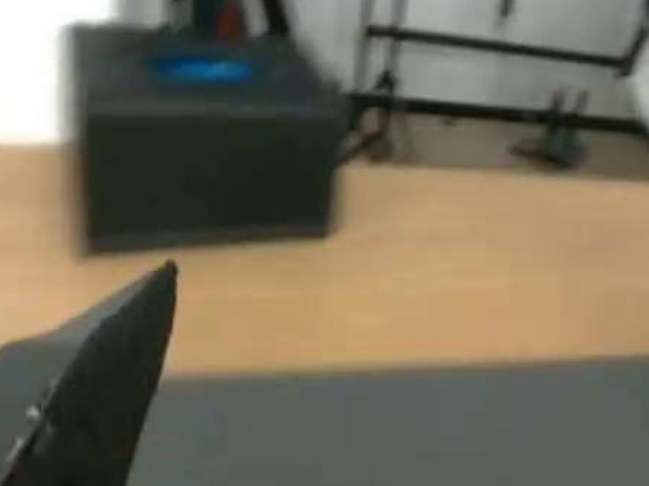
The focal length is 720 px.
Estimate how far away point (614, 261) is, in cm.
67.3
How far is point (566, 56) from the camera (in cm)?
326.4
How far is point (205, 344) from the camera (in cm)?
47.4
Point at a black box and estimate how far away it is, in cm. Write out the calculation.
Location: (210, 139)
Opposite edges: (75, 139), (347, 120)
Size in pixels = sqrt((347 - 75)^2 + (139 - 120)^2) = 273 px
Real size: about 19.6 cm
Distance = focal length * real size / size in pixels = 720 * 19.6 / 273 = 51.7 cm
